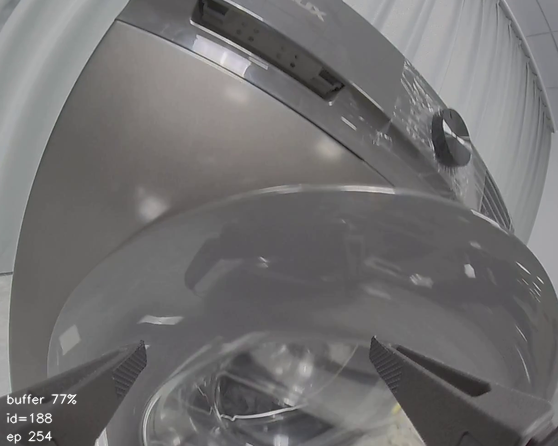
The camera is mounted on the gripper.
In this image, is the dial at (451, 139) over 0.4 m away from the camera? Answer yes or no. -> no
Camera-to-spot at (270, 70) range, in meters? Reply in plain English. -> Close to 0.148 m.
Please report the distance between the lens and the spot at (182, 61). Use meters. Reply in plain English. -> I'd estimate 0.130 m.
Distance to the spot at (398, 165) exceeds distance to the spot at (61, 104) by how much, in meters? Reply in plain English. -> 0.085 m.
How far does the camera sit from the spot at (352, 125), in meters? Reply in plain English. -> The camera is 0.175 m from the spot at (352, 125).
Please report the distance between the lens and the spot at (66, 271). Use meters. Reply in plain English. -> Its depth is about 0.133 m.
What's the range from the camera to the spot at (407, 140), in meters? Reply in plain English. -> Maybe 0.188 m.
